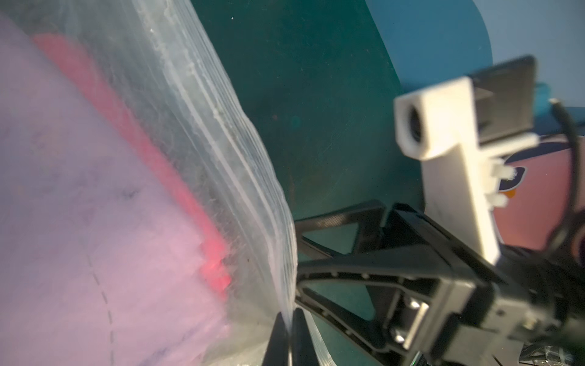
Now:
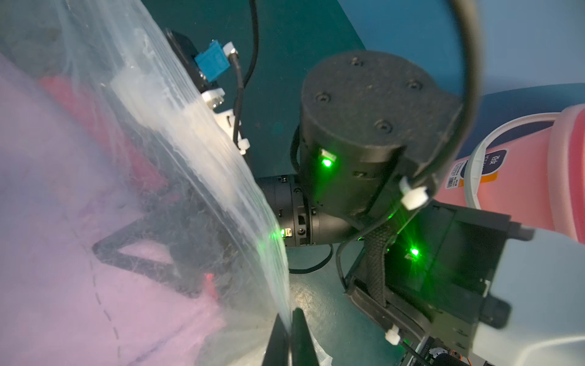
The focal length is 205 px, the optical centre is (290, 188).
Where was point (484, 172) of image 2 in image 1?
[502, 188]
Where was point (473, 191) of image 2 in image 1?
hidden
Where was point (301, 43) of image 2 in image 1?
[323, 34]
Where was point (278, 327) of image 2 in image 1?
on the gripper
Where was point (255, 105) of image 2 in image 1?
[273, 95]
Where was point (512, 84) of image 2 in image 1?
hidden
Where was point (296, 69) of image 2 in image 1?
[317, 62]
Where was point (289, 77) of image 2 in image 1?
[309, 70]
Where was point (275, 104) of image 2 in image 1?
[293, 97]
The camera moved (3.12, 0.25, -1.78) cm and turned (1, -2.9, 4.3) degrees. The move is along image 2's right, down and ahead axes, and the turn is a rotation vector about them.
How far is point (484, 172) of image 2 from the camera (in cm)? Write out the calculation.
Same point in image 1: (502, 188)
Lens distortion: small
Without the rotation = (502, 188) rotated by (-1, 2.9, -4.3) degrees = (524, 174)
Parallax in x = 524 − 484 = 40 px
Pixels from centre = 524 − 290 = 234 px
Depth = (focal length × move right − pixels from centre × move ahead) / parallax = (205 × 3.12 − 234 × (-1.78)) / 40 = (639.6 − (-416.52)) / 40 = 1056.12 / 40 = 26.4 cm
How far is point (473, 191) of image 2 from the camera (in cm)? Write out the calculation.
Same point in image 1: hidden, so can't triangulate
Depth by eye ≈ 26.1 cm
